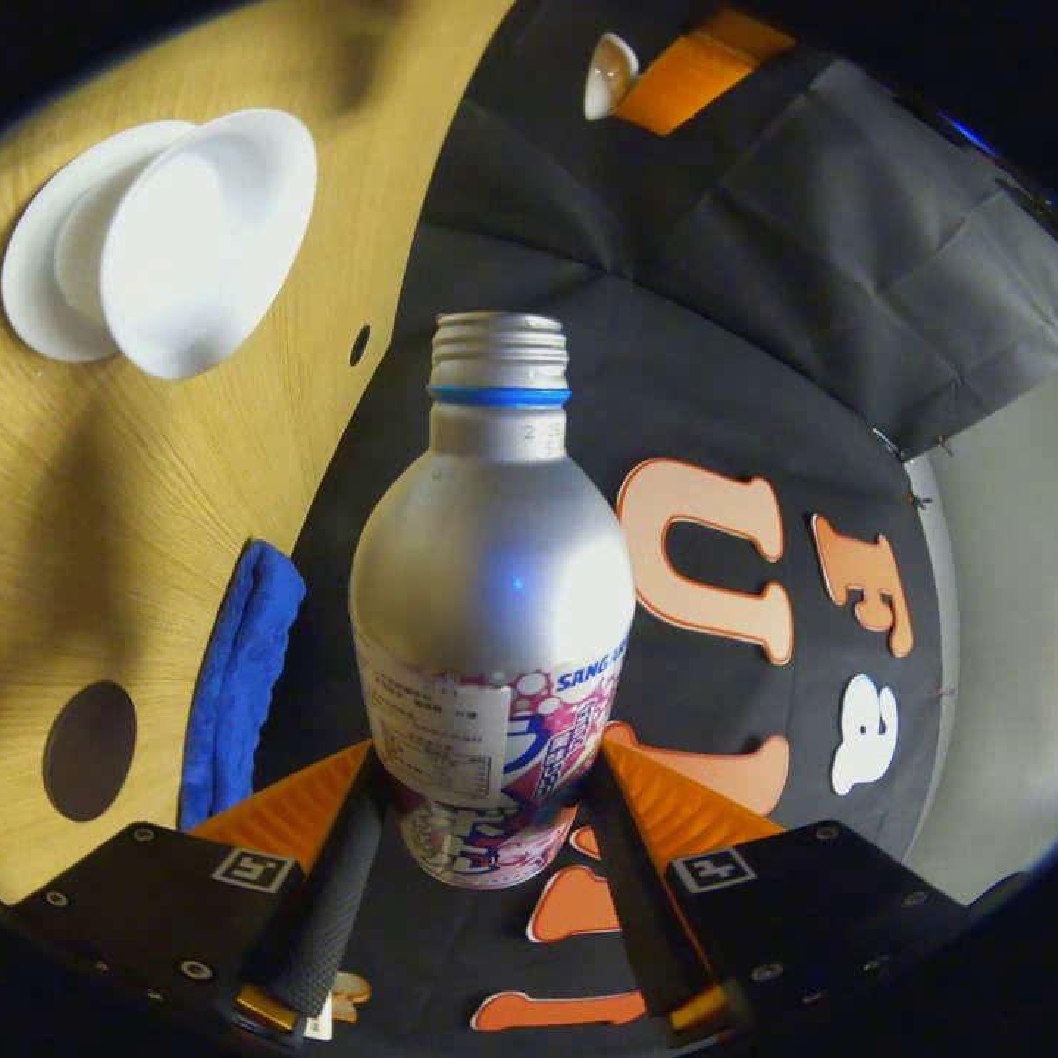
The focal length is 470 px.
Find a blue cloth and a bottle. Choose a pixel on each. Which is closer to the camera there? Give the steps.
Blue cloth: pixel (265, 592), depth: about 32.7 cm
Bottle: pixel (494, 575), depth: about 7.5 cm
Comparison: 7.5 < 32.7
Closer to the camera: bottle
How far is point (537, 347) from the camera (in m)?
0.076
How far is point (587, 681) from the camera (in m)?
0.083
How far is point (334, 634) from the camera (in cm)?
46.1
